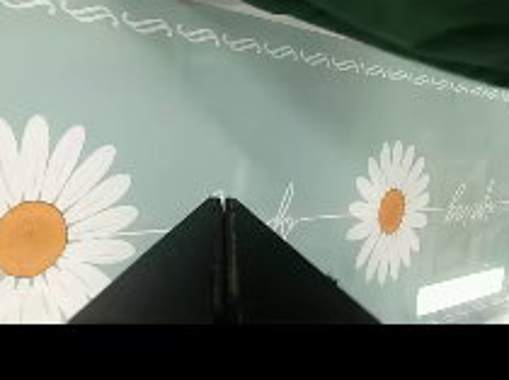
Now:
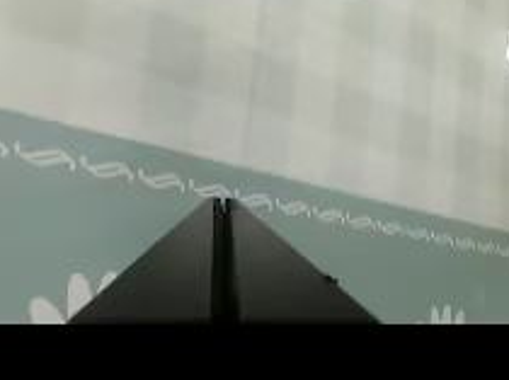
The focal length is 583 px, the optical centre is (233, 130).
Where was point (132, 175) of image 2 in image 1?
[53, 8]
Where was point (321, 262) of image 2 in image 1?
[272, 103]
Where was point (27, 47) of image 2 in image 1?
out of view
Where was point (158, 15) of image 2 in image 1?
out of view
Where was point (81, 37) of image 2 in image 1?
out of view
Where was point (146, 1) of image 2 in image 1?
out of view
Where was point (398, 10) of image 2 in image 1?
out of view
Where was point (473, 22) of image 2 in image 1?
out of view
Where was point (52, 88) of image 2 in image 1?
out of view
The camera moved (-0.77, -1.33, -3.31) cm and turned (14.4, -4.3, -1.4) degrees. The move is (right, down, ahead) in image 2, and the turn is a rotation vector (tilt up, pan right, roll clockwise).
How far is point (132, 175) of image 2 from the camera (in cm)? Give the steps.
In image 1: (53, 8)
Lens distortion: small
With the camera's turn undone = (53, 8) rotated by (-14.4, 4.3, 1.4) degrees = (104, 154)
Parallax in x = 104 - 132 = -28 px
Pixels from centre = 104 - 233 = -129 px
Depth = (focal length · move right - pixels from centre · move ahead) / parallax = (583 · (-0.77) - (-129) · (-3.31)) / (-28) = (-448.91 - 426.99) / (-28) = -875.9 / (-28) = 31.3 cm
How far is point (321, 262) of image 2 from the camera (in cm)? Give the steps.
In image 1: (272, 103)
Lens distortion: small
With the camera's turn undone = (272, 103) rotated by (-14.4, 4.3, 1.4) degrees = (317, 253)
Parallax in y = 253 - 262 = -9 px, too small to triangulate
Depth ≈ 40.4 cm
